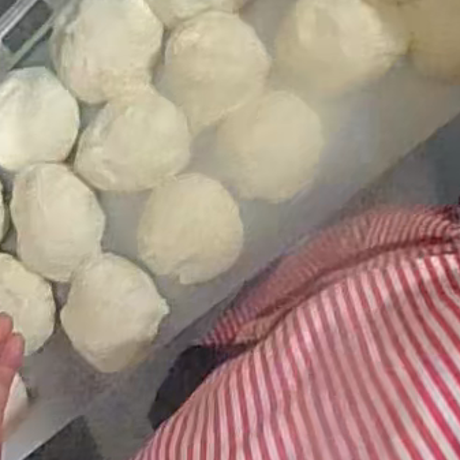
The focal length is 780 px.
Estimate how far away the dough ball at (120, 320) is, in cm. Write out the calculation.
Edges: (74, 274), (148, 348)
Real size: about 7.0 cm
Size in the image = sqrt((148 - 74)^2 + (348 - 274)^2) = 105 px
Distance from the camera = focal length * real size / size in the image = 780 * 7.0 / 105 = 52.0 cm
